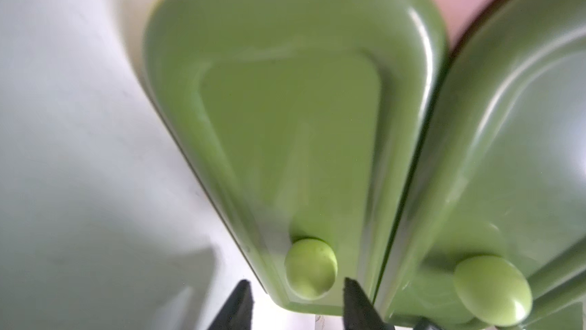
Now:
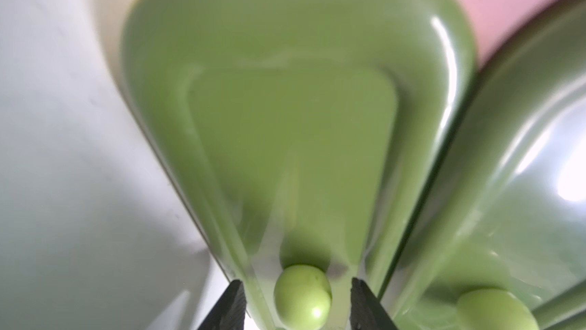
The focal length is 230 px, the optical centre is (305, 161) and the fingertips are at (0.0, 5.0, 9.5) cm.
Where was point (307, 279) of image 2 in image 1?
[313, 251]
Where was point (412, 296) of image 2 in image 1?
[411, 265]
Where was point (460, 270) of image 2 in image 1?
[454, 237]
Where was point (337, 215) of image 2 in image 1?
[337, 191]
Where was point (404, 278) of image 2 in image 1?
[403, 249]
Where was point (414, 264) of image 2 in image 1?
[411, 234]
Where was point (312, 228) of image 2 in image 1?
[316, 205]
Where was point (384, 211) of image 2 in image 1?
[378, 184]
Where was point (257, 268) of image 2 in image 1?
[269, 244]
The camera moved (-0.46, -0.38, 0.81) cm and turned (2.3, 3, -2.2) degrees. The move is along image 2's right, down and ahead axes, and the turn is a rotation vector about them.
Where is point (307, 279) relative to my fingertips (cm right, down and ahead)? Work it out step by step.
In image 1: (313, 251)
Lens distortion: small
Corrected for the turn = (313, 251) rotated by (-2.3, -3, 2.2) degrees = (297, 262)
Parallax in y = 262 − 279 = -17 px
Pixels from centre = 262 − 161 = 101 px
Depth = (focal length × move down − pixels from centre × move ahead) ÷ parallax = (230 × (-0.38) − 101 × 0.81) ÷ (-17) = (-87.4 − 81.81) ÷ (-17) = -169.21 ÷ (-17) = 10.0 cm
Right of the camera ≈ 0.1 cm
Down from the camera ≈ 4.8 cm
From the fingertips = (right, down, depth) − fingertips = (0.1, 4.8, 10.0) − (0.0, 5.0, 9.5) = (0.1, -0.2, 0.5) cm
Is that point where the fingertips would close? yes
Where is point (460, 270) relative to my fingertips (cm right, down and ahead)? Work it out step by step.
In image 1: (454, 237)
Lens distortion: small
Corrected for the turn = (454, 237) rotated by (-2.3, -3, 2.2) degrees = (436, 250)
Parallax in x = 436 − 460 = -24 px
Pixels from centre = 436 − 305 = 131 px
Depth = (focal length × move right − pixels from centre × move ahead) ÷ parallax = (230 × (-0.46) − 131 × 0.81) ÷ (-24) = (-105.8 − 106.11) ÷ (-24) = -211.91 ÷ (-24) = 8.8 cm
Right of the camera ≈ 6.0 cm
Down from the camera ≈ 3.9 cm
From the fingertips = (right, down, depth) − fingertips = (6.0, 3.9, 8.8) − (0.0, 5.0, 9.5) = (6.0, -1.1, -0.7) cm
Is that point where the fingertips would close? no
